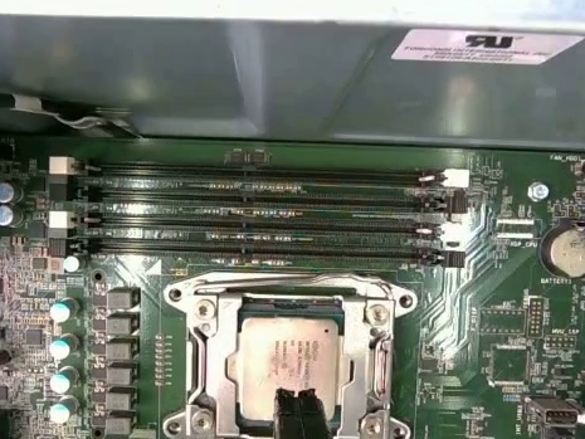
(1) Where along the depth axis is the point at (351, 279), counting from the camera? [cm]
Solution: 20.4 centimetres
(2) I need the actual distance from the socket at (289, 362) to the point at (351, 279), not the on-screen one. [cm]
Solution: 4.2 centimetres
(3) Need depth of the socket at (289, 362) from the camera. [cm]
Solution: 19.8 centimetres
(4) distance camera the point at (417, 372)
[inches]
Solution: 8.2 inches
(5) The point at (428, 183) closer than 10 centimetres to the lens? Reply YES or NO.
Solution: NO
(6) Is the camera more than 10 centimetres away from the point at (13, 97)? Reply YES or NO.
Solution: YES
